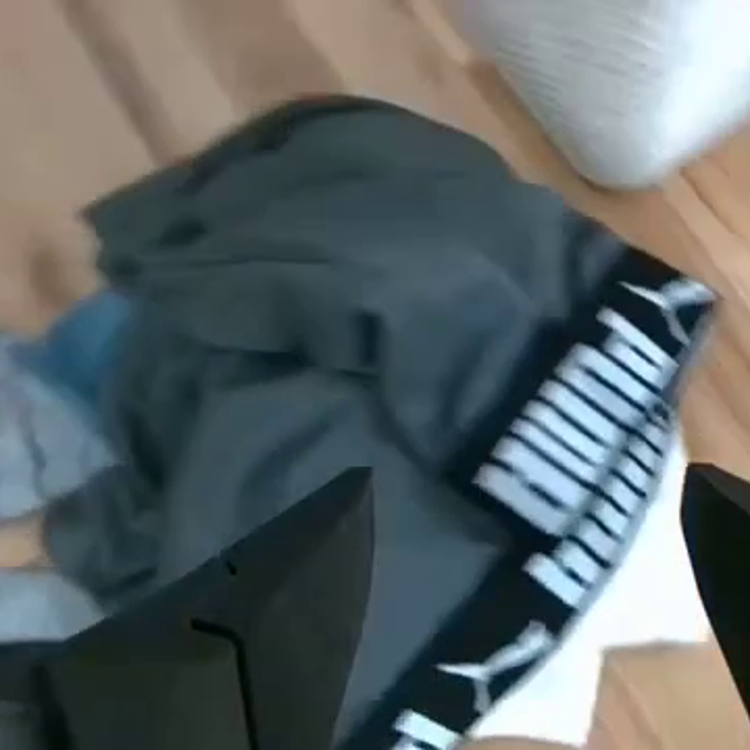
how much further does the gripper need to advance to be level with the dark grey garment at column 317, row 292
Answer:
7.2cm.
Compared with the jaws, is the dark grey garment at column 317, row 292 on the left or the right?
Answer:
Left.
